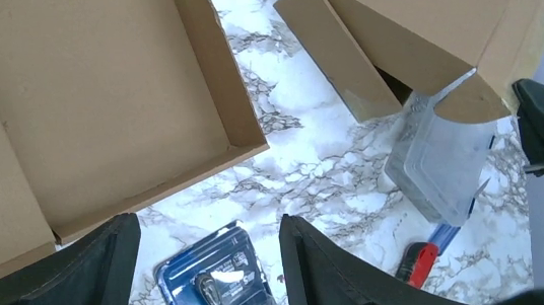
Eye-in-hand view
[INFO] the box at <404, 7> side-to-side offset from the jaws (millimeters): right 185
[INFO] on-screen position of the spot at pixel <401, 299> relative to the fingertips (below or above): below
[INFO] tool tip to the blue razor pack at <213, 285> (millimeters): 239
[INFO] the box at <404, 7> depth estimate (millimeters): 394
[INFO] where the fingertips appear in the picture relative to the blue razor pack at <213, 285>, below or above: above
